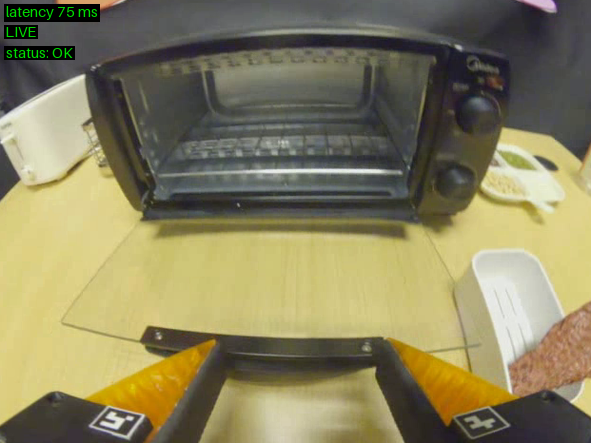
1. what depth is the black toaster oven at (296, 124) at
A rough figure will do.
Maybe 16 inches.
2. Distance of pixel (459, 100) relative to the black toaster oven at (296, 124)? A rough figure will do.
Estimated: 10 inches.
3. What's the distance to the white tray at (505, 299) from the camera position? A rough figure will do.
Looks like 8 inches.
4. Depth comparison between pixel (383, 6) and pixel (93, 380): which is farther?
Pixel (383, 6) sits farther back.
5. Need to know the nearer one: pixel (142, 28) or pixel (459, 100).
Should be pixel (459, 100).
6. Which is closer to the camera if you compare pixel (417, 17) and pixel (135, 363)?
Pixel (135, 363) is in front.
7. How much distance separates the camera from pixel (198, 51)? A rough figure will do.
Pixel (198, 51) sits about 7 inches away.
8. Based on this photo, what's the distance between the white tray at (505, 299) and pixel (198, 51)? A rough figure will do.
Looks like 13 inches.
